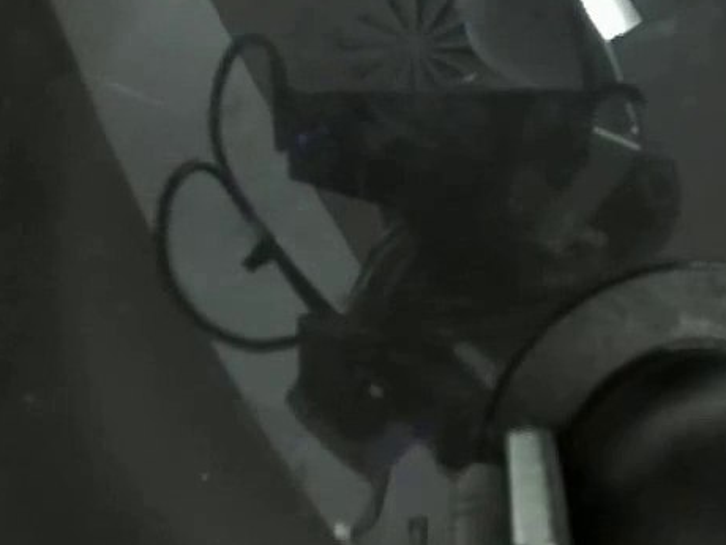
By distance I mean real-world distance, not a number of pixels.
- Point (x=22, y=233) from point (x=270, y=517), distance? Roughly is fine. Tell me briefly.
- Close to 68 millimetres.
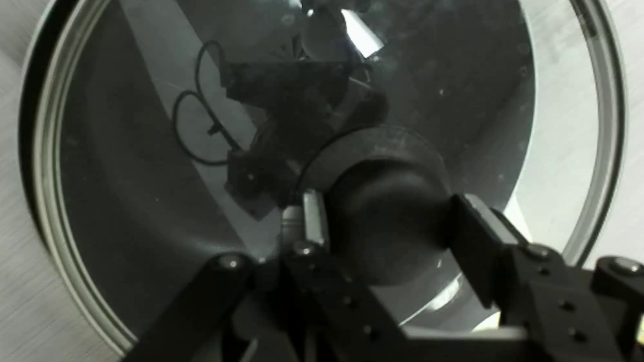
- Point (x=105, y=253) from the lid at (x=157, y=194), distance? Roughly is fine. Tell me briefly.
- Close to 32 millimetres.
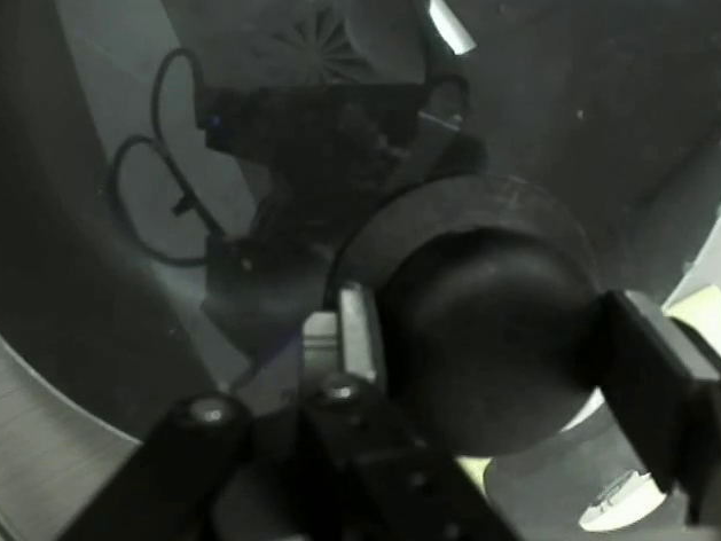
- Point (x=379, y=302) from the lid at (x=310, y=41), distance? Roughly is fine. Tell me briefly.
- Close to 68 millimetres.
